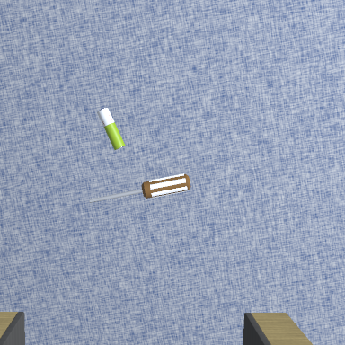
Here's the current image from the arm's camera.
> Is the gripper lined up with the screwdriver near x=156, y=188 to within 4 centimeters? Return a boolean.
true
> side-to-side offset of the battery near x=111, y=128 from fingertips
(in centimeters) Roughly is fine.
3 centimeters to the left
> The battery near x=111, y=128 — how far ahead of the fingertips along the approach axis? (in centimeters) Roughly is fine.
30 centimeters
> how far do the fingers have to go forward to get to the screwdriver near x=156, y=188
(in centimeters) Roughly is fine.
29 centimeters
